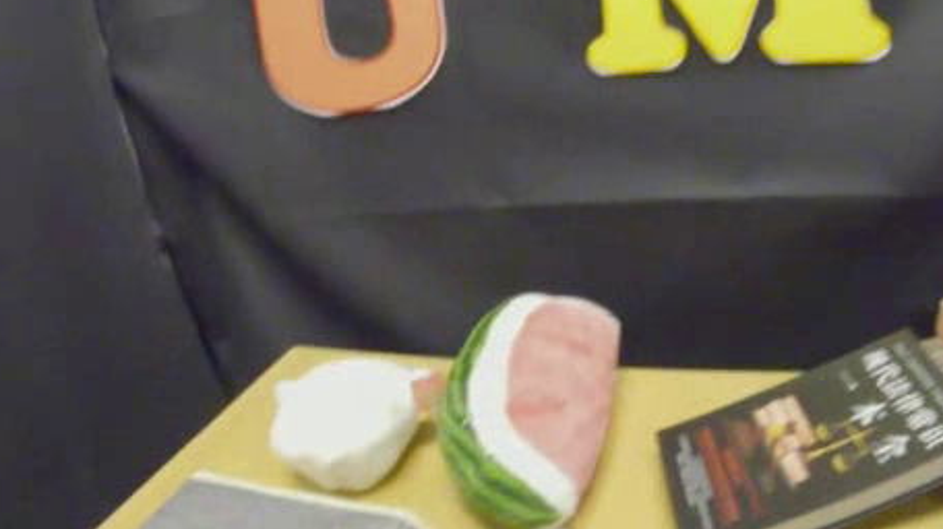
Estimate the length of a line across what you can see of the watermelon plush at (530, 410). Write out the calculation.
Physical span ≈ 14.1 cm
Endpoints: (446, 389), (604, 429)
Apparent span = √((604 - 446)² + (429 - 389)²) = 163 px
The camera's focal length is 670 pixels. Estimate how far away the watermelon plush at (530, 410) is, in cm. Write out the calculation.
Depth = focal length × physical span / apparent span = 670 × 14.1 / 163 = 58.0 cm
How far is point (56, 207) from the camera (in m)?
0.882
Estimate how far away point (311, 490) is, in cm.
63.9
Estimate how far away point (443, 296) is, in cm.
92.7
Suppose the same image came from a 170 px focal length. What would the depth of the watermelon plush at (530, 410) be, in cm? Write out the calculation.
Depth = focal length × physical span / apparent span = 170 × 14.1 / 163 = 14.7 cm
